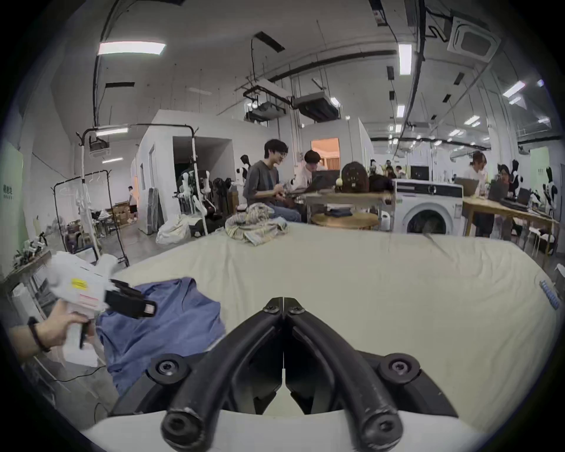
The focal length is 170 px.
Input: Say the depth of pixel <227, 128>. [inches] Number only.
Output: 174.2
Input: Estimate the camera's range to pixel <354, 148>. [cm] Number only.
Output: 520.2
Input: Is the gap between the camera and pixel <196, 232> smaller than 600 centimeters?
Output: yes
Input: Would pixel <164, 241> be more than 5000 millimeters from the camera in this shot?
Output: no
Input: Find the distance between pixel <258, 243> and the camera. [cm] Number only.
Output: 78.1
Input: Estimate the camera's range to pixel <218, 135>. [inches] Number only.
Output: 166.4
